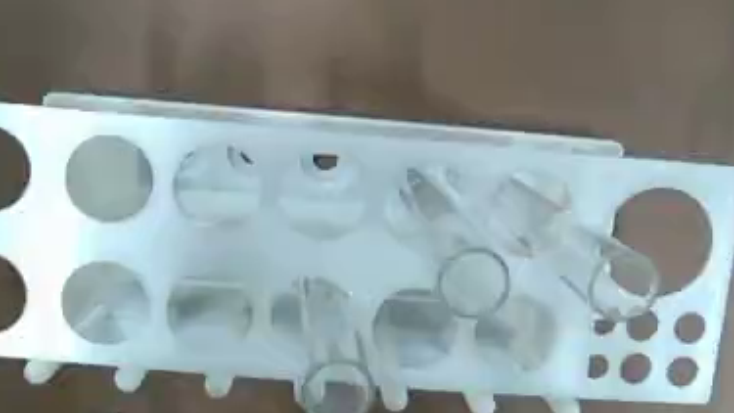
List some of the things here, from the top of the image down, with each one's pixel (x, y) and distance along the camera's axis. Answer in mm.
1. clear test tube: [472, 278], 152 mm
2. clear test tube: [619, 282], 178 mm

